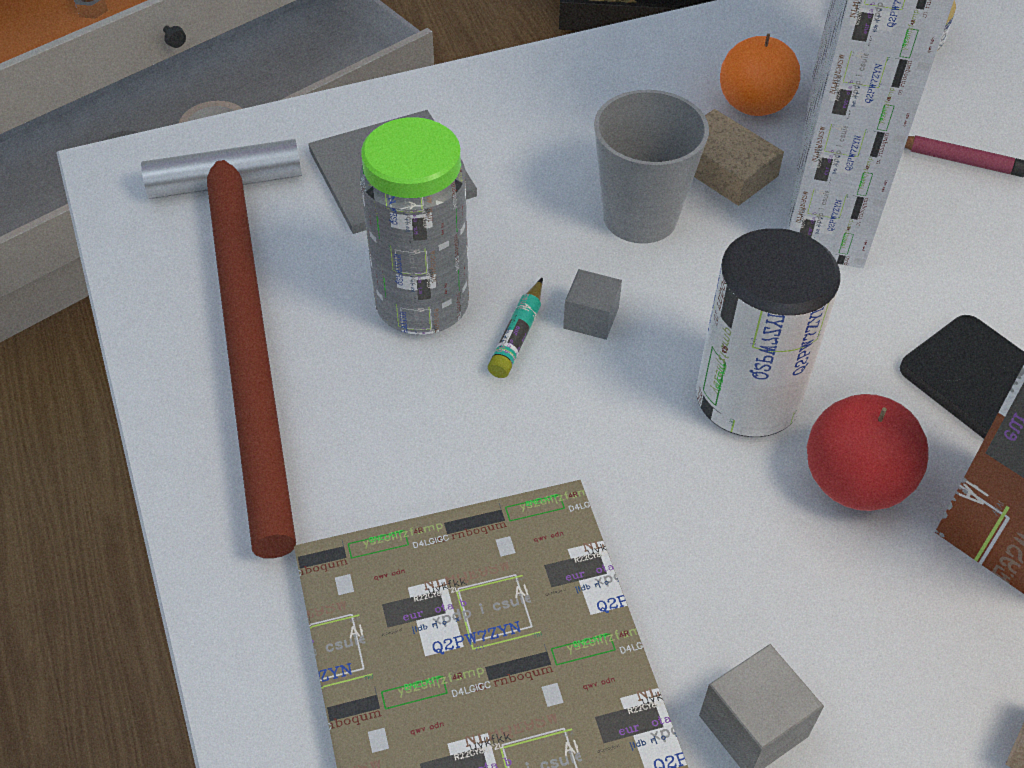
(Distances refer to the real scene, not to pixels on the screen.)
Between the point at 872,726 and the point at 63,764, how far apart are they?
1109 millimetres

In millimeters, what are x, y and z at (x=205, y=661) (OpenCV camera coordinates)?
(-166, 150, 663)

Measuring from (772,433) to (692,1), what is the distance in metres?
1.790

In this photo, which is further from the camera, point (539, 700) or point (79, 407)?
point (79, 407)

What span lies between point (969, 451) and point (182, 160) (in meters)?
0.566

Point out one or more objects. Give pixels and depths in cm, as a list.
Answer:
- marker [965, 155]: 90.6 cm
- hammer [242, 319]: 78.1 cm

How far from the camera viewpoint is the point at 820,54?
0.914 m

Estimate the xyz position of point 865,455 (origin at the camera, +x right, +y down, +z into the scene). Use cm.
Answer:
(19.7, 4.0, 68.1)

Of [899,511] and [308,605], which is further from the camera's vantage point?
[899,511]

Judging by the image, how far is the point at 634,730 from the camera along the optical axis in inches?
24.67

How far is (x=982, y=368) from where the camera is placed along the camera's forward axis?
78.3 cm

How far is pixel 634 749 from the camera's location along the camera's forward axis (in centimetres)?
62.0

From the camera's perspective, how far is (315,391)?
0.778 m

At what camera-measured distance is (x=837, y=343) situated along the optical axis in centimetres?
80.5

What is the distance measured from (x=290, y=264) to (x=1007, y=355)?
0.480m

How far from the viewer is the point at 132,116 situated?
6.008 ft

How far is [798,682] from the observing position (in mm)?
614

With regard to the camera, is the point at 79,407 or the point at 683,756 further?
the point at 79,407
